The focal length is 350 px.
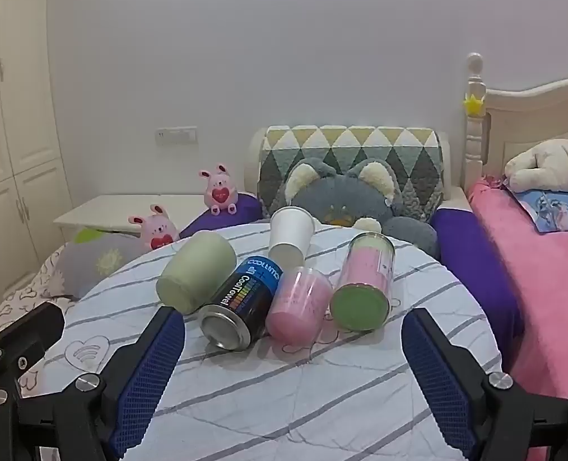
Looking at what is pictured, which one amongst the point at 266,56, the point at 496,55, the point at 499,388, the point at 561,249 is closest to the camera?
the point at 499,388

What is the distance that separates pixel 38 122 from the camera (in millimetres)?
1624

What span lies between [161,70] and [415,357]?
1642 millimetres

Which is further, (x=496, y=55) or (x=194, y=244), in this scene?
(x=496, y=55)

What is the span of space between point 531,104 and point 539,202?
16.36 inches

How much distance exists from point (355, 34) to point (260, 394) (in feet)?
4.06

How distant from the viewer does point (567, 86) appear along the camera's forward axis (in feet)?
2.94

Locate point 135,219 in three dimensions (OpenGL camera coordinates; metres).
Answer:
(-0.362, 0.027, -0.791)

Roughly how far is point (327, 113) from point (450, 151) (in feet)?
1.64

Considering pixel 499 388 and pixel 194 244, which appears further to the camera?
pixel 194 244

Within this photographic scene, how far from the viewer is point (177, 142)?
1546 millimetres

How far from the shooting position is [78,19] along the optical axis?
55.13 inches

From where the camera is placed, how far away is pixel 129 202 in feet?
5.41

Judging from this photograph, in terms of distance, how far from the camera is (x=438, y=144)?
3.611ft

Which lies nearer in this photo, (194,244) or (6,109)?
(194,244)

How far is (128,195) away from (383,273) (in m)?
1.70

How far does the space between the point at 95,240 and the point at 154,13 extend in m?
1.06

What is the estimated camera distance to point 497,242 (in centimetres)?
82.0

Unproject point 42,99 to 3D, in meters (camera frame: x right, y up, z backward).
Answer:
(-1.473, 0.785, -1.609)

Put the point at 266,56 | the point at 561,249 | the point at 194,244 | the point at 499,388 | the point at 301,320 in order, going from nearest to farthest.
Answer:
the point at 499,388 → the point at 301,320 → the point at 194,244 → the point at 561,249 → the point at 266,56

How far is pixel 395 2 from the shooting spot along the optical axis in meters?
1.02

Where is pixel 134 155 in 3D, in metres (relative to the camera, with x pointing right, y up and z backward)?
(-0.782, 0.385, -1.655)

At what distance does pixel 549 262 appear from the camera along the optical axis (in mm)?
668
